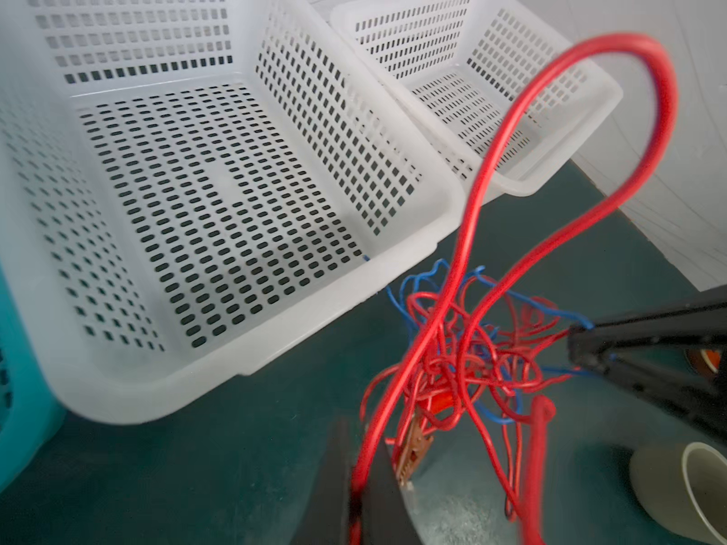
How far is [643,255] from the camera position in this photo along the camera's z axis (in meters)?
0.45

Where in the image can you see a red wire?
(667, 103)

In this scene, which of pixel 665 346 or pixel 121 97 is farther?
pixel 121 97

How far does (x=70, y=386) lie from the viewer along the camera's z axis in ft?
0.38

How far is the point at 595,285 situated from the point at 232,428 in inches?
16.99

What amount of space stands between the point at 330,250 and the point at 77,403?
20.8cm

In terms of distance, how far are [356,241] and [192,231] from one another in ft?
0.50

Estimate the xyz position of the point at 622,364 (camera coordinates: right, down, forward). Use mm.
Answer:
(126, 42, 157)

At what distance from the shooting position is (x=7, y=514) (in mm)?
169

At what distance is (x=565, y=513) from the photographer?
0.27 metres

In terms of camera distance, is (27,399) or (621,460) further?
(621,460)

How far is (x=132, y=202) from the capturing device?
0.26 metres

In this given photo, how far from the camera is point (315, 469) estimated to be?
22.5 cm

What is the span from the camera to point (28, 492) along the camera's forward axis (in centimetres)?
17.5

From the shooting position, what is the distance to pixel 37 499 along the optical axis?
17.5cm

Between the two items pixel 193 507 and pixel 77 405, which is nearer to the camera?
pixel 77 405

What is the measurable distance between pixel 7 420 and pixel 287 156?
0.28 m

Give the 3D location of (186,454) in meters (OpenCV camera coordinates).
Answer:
(-0.120, 0.114, 0.205)
